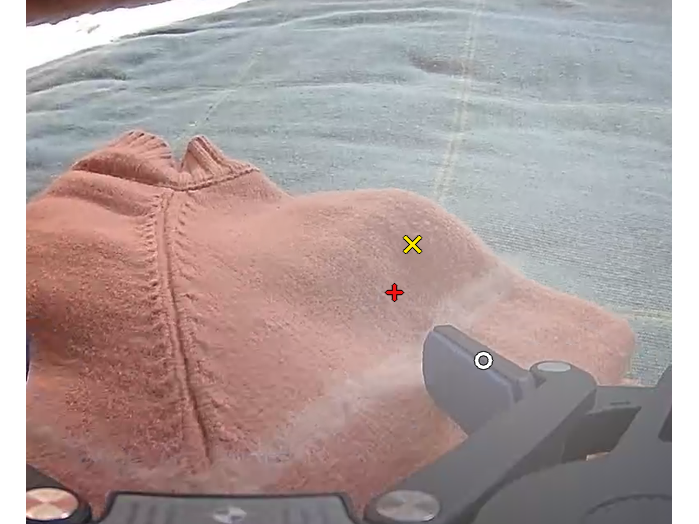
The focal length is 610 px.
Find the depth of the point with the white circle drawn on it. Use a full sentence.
The distance from the camera to the point with the white circle drawn on it comes out to 115 mm.
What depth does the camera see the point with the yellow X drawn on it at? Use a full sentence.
The point with the yellow X drawn on it sits 194 mm from the camera.
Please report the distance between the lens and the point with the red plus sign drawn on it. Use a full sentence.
Measured from the camera, the point with the red plus sign drawn on it is 183 mm away.
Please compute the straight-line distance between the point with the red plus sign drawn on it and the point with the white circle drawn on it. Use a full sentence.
The direct distance between the point with the red plus sign drawn on it and the point with the white circle drawn on it works out to 70 mm.
